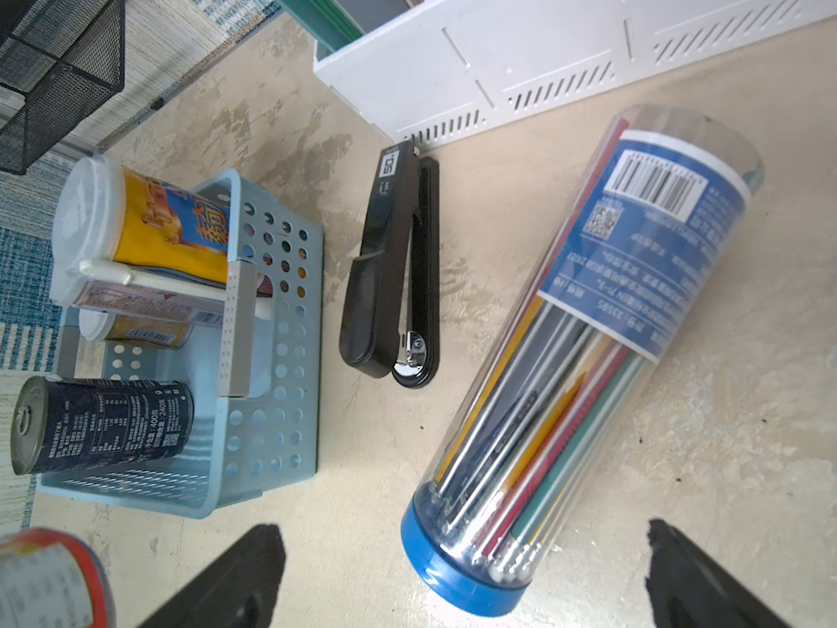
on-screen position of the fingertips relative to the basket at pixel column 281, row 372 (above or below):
below
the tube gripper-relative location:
45 millimetres to the right, 6 millimetres up, 77 millimetres forward
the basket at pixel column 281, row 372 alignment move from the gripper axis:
132 millimetres to the left, 60 millimetres down
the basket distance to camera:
277 millimetres
